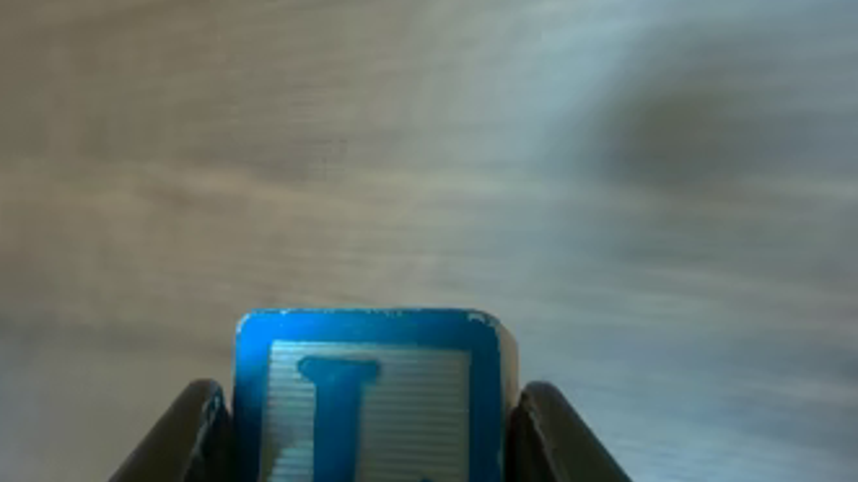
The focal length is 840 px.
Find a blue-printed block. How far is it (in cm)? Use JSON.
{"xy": [371, 390], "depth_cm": 8.5}
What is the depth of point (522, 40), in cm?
29.7
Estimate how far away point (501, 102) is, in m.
0.302
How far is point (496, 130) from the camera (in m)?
0.304
